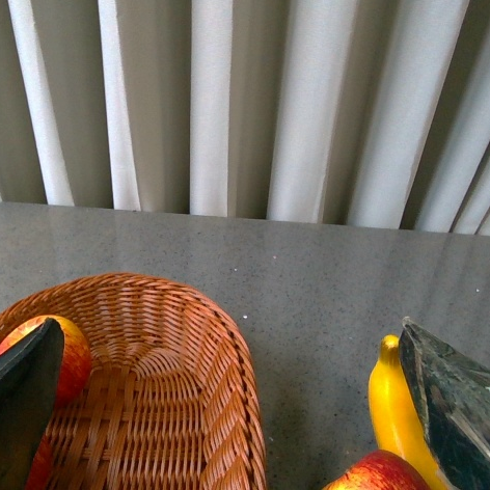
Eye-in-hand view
- wrist frame vert delta from the gripper axis to the red-and-yellow apple near (46, 461): 198 mm down.
- fingertip distance (the banana near (396, 425)): 274 mm.
- required fingertip move to reach the wicker basket near (163, 416): 30 mm left / 219 mm down / 145 mm forward.
- left or right from the fingertips to the red-and-yellow apple near (46, 461): Left.
- the red-and-yellow apple near (46, 461) depth: 281 mm.
